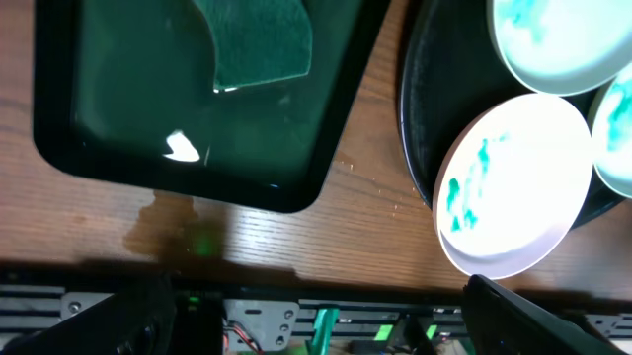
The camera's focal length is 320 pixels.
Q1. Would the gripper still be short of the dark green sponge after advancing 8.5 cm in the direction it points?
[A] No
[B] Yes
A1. [B] Yes

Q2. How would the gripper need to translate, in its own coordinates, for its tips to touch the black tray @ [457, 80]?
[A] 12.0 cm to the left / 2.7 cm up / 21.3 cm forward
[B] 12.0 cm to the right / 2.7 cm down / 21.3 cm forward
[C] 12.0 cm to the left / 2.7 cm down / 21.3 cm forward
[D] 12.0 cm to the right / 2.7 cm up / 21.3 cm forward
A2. [D] 12.0 cm to the right / 2.7 cm up / 21.3 cm forward

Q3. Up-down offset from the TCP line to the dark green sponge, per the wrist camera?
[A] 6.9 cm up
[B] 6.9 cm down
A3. [A] 6.9 cm up

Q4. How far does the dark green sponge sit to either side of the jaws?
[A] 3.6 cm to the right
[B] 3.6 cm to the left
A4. [B] 3.6 cm to the left

